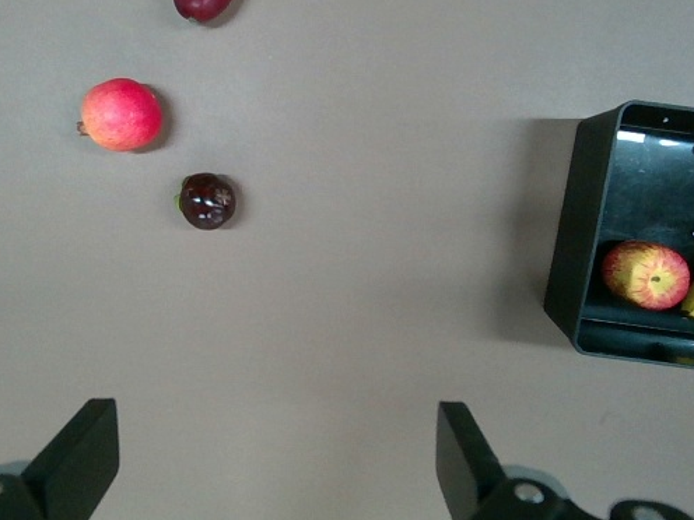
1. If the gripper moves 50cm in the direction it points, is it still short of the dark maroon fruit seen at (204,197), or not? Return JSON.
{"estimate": false}
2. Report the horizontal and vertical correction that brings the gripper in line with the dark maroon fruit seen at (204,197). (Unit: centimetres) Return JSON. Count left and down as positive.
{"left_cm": 10.0, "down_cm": -5.4}
